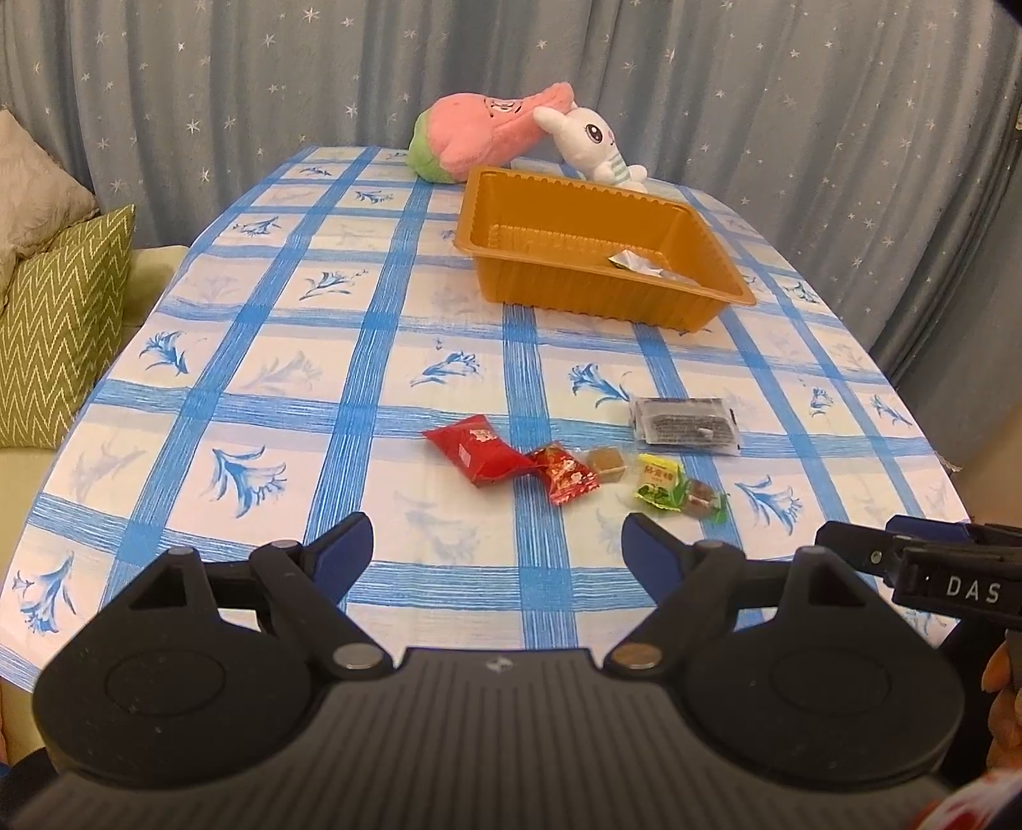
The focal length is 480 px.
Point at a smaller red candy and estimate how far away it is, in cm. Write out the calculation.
Pixel: (566, 476)
Edges: (552, 444), (578, 497)
Apparent span = sqrt((578 - 552)**2 + (497 - 444)**2) = 59 px
True span ~ 3.5 cm
Distance from the camera = focal length * true span / apparent span = 480 * 3.5 / 59 = 28.5 cm
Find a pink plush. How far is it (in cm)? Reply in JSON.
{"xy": [473, 138], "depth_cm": 54.4}
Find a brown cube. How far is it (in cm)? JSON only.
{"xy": [605, 461], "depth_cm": 29.1}
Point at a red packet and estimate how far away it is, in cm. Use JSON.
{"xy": [476, 451], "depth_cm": 26.2}
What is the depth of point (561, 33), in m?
0.611
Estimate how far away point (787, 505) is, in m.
0.293
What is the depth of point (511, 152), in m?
0.604
